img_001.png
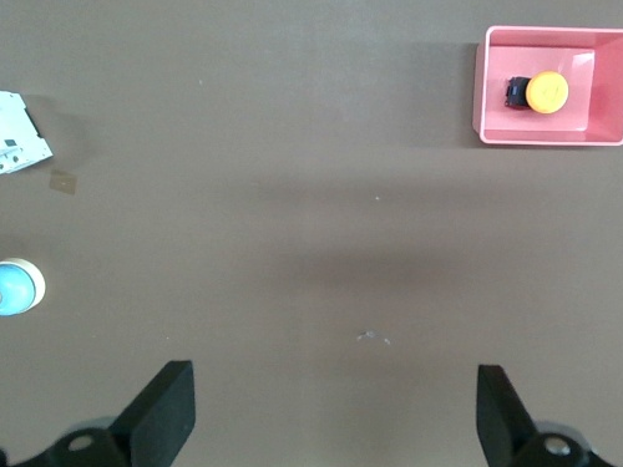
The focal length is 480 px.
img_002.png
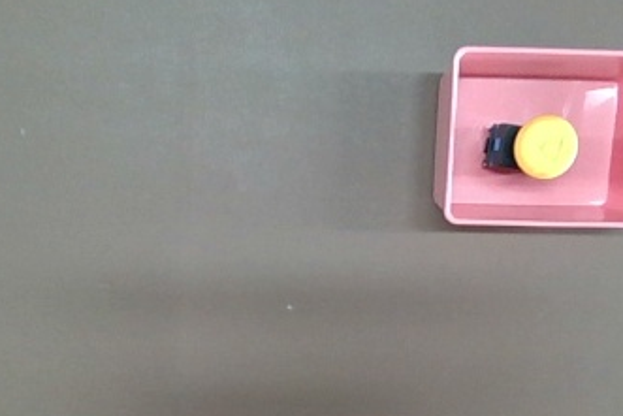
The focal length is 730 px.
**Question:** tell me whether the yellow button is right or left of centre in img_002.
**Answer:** right

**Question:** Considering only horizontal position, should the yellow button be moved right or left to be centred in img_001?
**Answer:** left

